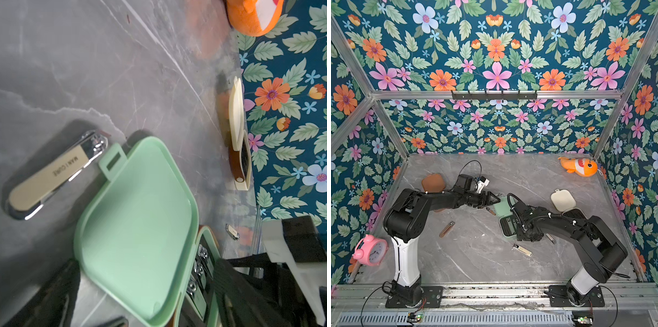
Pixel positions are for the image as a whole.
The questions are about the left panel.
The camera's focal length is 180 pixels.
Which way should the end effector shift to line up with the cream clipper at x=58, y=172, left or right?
Left
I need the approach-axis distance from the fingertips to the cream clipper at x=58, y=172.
16 mm
